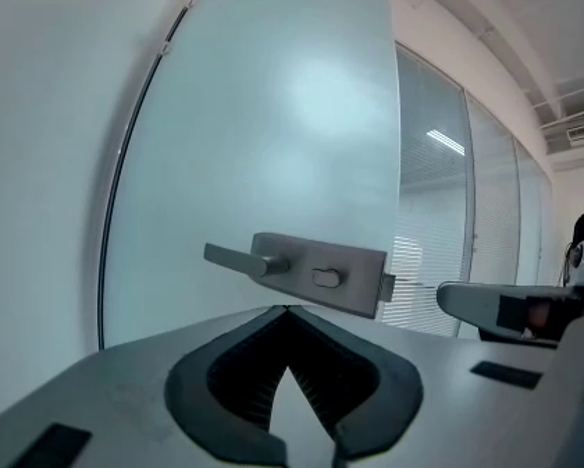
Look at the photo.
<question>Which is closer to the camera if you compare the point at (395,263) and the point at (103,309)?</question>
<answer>Comparing how far the point at (395,263) and the point at (103,309) are from the camera, the nearer is the point at (103,309).</answer>
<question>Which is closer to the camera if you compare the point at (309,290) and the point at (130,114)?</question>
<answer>Comparing how far the point at (309,290) and the point at (130,114) are from the camera, the nearer is the point at (309,290).</answer>
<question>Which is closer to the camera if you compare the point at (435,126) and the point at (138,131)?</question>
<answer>Comparing how far the point at (435,126) and the point at (138,131) are from the camera, the nearer is the point at (138,131).</answer>
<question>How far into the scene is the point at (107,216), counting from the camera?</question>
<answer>Seen from the camera, the point at (107,216) lies at a depth of 0.598 m.</answer>
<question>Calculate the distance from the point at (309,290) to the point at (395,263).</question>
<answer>The distance of the point at (309,290) from the point at (395,263) is about 0.908 m.</answer>
